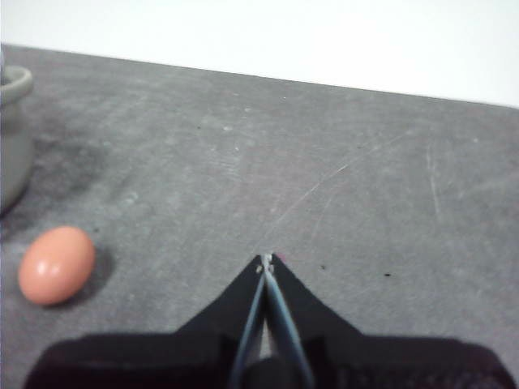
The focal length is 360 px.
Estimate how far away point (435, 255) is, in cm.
33.1
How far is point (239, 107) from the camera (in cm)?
59.4
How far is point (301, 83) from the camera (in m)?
0.735
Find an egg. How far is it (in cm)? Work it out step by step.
Position in the image: (56, 264)
Endpoints: (29, 246), (84, 285)
Size in the image = √((84 − 29)² + (285 − 246)²) = 67 px
Actual size ≈ 4.5 cm
Depth = focal length × actual size / size in the image = 360 × 4.5 / 67 = 24.2 cm
